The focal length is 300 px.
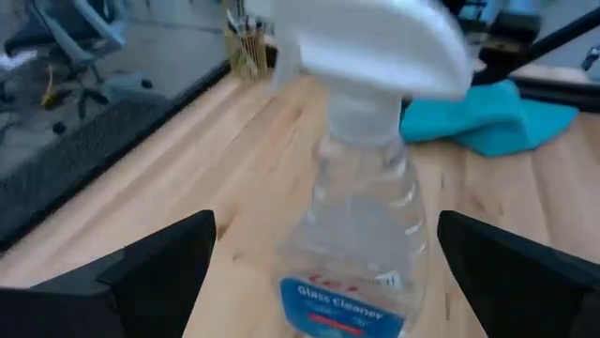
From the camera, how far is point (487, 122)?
439 millimetres

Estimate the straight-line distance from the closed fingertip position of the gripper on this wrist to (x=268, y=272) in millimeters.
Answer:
245

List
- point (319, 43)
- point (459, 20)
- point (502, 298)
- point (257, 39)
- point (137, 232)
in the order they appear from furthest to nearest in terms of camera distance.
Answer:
point (257, 39) → point (137, 232) → point (459, 20) → point (319, 43) → point (502, 298)

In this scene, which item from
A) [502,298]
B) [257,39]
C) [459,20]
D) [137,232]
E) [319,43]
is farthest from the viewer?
[257,39]

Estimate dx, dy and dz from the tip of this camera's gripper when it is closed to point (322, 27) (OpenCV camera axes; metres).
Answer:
(-0.003, -0.073, 0.004)

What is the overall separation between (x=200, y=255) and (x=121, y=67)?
3.056 metres

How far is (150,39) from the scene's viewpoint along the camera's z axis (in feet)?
9.995

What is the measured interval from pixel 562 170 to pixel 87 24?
1.993 metres

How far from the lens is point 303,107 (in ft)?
1.887

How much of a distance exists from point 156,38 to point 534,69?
3.368 meters

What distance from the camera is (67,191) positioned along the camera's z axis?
413 mm

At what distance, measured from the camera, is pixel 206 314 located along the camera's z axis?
0.301 m

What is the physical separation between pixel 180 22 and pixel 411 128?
3701 mm

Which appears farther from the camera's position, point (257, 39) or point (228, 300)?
point (257, 39)

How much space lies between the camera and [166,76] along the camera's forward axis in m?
2.411

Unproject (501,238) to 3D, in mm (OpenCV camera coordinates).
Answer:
(53, 18, 81)

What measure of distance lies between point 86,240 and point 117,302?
0.390m

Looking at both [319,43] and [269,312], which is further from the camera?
[269,312]

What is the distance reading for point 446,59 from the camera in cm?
10.0

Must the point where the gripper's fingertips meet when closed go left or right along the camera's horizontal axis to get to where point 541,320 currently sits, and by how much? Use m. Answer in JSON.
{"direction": "right", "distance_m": 0.043}

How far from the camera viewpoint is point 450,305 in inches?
11.79

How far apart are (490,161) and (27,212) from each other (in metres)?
0.638

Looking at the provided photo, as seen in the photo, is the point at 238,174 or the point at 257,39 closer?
the point at 238,174

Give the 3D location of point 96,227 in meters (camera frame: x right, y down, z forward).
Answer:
(-0.263, 0.070, 0.383)

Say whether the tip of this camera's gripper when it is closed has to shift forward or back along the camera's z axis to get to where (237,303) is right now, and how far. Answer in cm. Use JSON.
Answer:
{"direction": "forward", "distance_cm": 19.9}

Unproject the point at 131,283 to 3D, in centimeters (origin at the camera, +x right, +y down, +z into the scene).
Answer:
(-3.5, 2.3, 6.2)

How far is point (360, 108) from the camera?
0.401 feet
